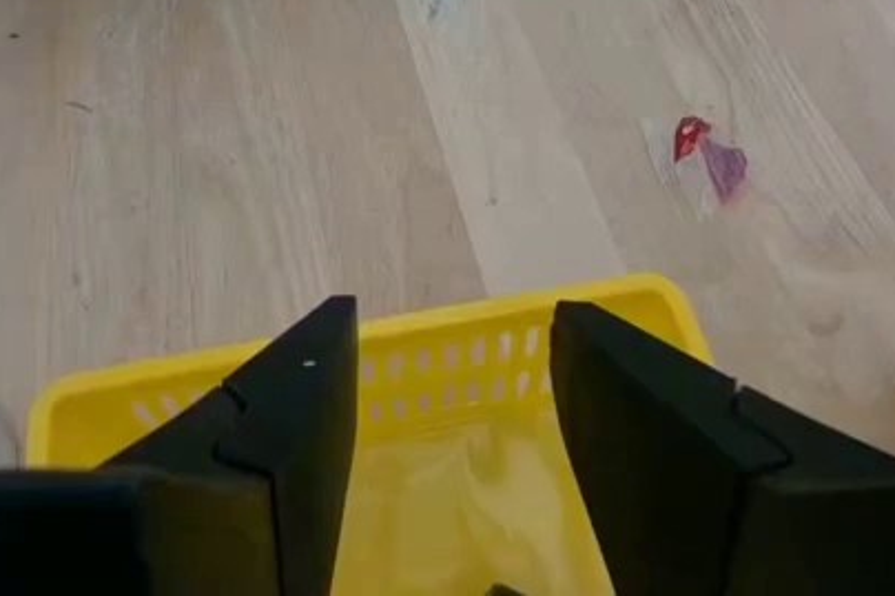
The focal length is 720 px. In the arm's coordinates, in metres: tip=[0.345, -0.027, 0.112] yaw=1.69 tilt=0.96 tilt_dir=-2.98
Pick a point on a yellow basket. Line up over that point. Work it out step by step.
Yellow basket: at (402, 386)
Where the gripper would land: (444, 490)
Offset right in the image ≈ -0.011 m
Offset up in the image ≈ 0.019 m
Image right, in the arm's axes = (cos(yaw), sin(yaw)) = (cos(1.69), sin(1.69)) = (-0.119, 0.993)
Image up, in the arm's axes = (-sin(yaw), cos(yaw)) = (-0.993, -0.119)
Move = offset right × image right + offset up × image up = -0.011 × (-0.119, 0.993) + 0.019 × (-0.993, -0.119) = (-0.018, -0.013) m
New position = tip + move = (0.345, -0.027) + (-0.018, -0.013) = (0.327, -0.040) m
Distance to move = √((-0.018)² + (-0.013)²) = 0.022 m
Lined up already (within 0.02 m)? 0.022 ≥ 0.02, so no
